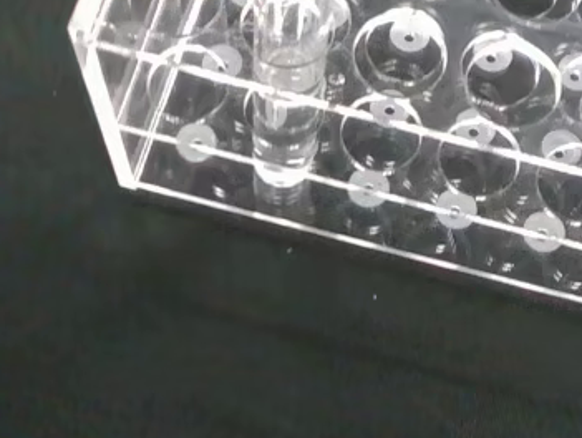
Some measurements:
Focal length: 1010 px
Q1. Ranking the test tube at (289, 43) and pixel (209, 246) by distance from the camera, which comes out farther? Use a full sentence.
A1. Between the test tube at (289, 43) and pixel (209, 246), the more distant from the lens is pixel (209, 246).

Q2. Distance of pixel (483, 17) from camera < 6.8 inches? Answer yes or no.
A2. No.

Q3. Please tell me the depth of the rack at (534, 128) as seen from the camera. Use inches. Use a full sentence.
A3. The rack at (534, 128) lies at roughly 9.3 inches from the camera.

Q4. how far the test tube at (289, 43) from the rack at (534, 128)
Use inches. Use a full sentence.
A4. A string stretched from the test tube at (289, 43) to the rack at (534, 128) would measure 2.5 inches.

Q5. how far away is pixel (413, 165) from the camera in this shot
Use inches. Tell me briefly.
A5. The distance from the camera to pixel (413, 165) is 9.6 inches.

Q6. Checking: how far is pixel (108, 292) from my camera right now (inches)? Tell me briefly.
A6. The image puts pixel (108, 292) at a depth of 10.4 inches.

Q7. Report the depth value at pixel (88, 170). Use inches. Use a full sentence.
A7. From the viewpoint of this photo, pixel (88, 170) is 10.9 inches away.

